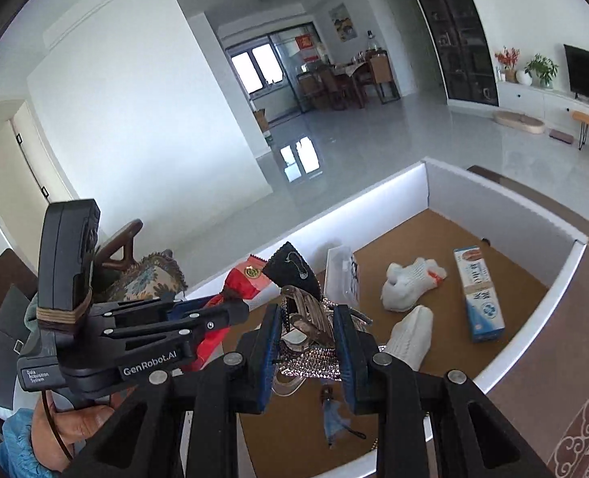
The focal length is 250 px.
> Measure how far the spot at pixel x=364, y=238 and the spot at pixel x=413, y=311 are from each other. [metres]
roughly 0.194 metres
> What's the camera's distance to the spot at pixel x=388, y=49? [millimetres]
Maybe 2962 millimetres.
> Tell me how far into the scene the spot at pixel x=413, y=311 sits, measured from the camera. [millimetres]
The camera is 235 millimetres from the spot at pixel x=413, y=311.
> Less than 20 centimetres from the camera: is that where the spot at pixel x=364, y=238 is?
No
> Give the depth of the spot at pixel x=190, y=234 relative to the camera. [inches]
About 78.4 inches.
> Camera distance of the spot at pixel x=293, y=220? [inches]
Roughly 65.2 inches.
